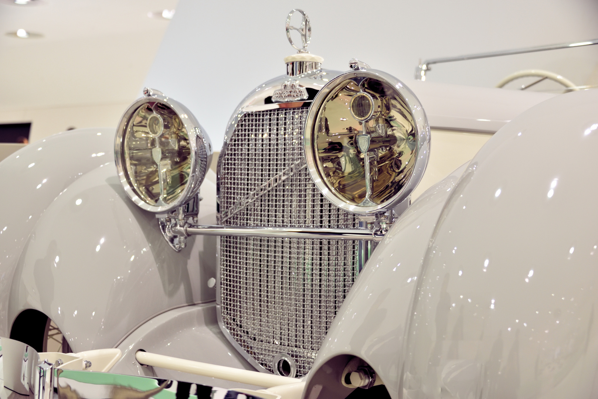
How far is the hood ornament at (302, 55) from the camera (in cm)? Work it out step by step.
Opposite edges: (290, 11), (308, 71)
True size ≈ 14.8 cm
Size in the image = sqrt((308 - 290)^2 + (71 - 11)^2) = 63 px
Focal length ≈ 800 px
Distance = focal length * true size / size in the image = 800 * 14.8 / 63 = 187.9 cm
